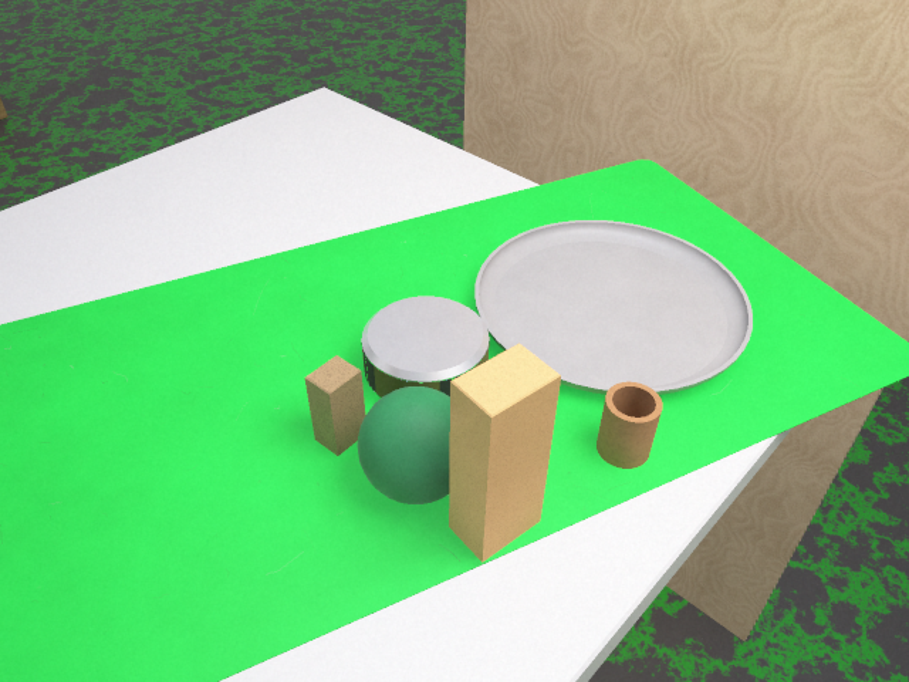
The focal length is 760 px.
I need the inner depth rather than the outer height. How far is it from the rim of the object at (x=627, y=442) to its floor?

0.035 metres

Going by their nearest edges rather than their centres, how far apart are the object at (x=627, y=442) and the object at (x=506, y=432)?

0.062 metres

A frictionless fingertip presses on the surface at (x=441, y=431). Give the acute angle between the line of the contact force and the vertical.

36°

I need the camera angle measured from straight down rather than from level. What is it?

48°

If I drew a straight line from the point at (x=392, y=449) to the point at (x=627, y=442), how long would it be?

0.143 metres

